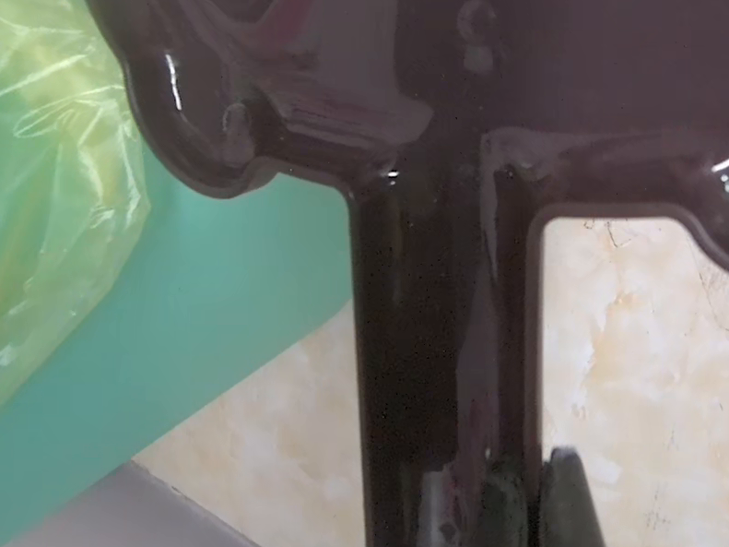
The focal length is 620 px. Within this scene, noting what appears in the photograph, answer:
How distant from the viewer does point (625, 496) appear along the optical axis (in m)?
0.311

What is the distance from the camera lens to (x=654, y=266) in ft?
0.869

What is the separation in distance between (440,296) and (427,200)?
0.044ft

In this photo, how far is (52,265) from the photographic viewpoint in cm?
16.1

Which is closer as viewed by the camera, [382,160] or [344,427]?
[382,160]

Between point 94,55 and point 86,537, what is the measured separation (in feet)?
1.781

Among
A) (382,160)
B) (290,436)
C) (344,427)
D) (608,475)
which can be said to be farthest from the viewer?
(290,436)

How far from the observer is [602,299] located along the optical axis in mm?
287

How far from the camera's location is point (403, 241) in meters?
0.095

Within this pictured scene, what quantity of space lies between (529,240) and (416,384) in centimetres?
2.7

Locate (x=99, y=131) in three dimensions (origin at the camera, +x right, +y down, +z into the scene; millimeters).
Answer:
(-57, -31, 154)

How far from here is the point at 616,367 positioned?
0.962 ft

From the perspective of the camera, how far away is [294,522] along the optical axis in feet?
1.581

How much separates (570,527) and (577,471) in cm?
1.1

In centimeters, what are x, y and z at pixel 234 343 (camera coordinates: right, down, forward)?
(-5.1, 2.5, 30.0)

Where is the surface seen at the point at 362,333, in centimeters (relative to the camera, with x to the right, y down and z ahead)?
(0.1, 0.8, 10.0)

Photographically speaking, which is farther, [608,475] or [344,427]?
[344,427]

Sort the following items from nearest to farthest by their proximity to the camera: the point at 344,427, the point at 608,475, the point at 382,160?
the point at 382,160 < the point at 608,475 < the point at 344,427

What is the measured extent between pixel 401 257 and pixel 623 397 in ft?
0.790

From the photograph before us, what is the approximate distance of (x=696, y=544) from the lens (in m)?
0.295

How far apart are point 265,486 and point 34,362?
34.0cm

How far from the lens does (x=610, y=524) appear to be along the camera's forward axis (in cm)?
32.2
